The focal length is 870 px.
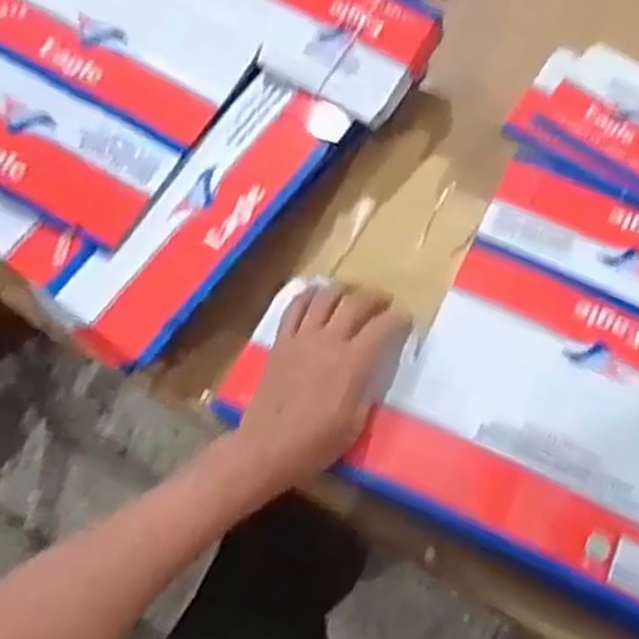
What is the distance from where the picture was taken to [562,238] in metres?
0.670

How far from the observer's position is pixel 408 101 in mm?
722

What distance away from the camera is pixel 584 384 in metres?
0.621

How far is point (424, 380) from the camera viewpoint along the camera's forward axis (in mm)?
625

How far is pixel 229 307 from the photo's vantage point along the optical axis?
2.221 feet

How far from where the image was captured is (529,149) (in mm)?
695

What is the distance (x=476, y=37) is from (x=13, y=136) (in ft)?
1.287

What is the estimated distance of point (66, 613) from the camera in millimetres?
476

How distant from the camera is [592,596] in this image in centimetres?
58.7

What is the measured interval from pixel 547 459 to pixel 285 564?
12.88 inches

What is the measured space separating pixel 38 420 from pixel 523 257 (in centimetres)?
90.6

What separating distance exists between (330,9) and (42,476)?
904mm

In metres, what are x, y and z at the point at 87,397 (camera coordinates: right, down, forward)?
(-0.330, 0.101, 1.361)

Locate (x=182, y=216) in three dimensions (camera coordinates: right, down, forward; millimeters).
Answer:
(-100, -80, 659)

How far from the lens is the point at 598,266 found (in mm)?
662

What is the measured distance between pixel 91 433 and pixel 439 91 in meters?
0.838

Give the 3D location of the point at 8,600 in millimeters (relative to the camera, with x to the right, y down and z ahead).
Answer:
(-143, 127, 466)
